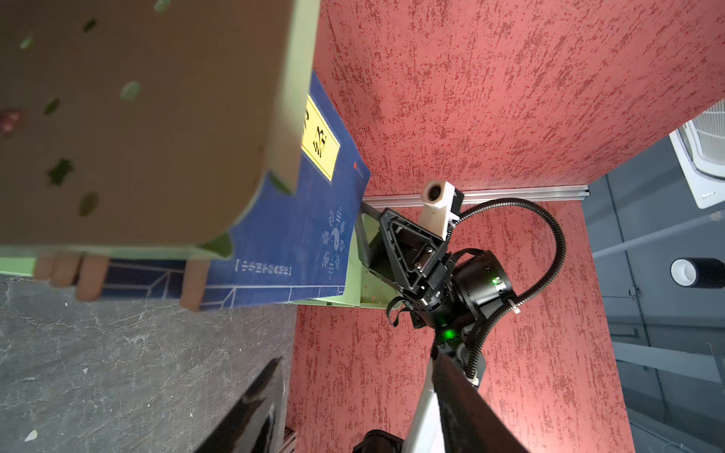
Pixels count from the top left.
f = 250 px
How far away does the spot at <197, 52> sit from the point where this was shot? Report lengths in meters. 0.063
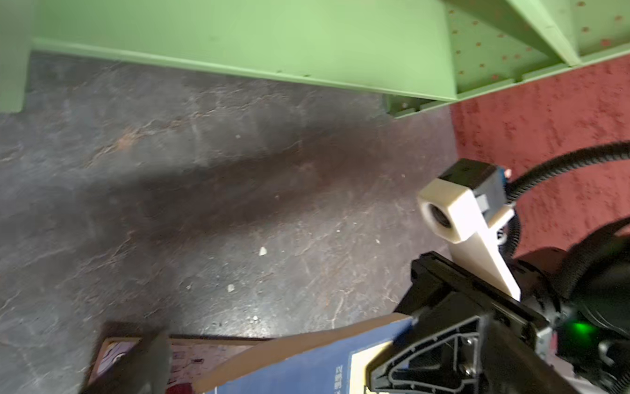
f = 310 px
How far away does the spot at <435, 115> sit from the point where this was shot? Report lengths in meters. 0.695
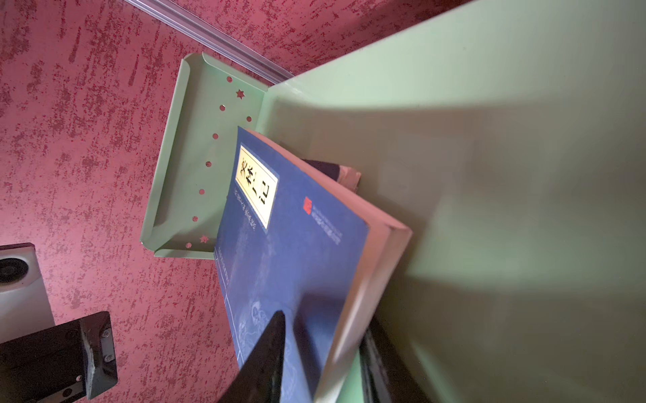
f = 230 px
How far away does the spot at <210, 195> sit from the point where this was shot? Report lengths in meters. 0.262
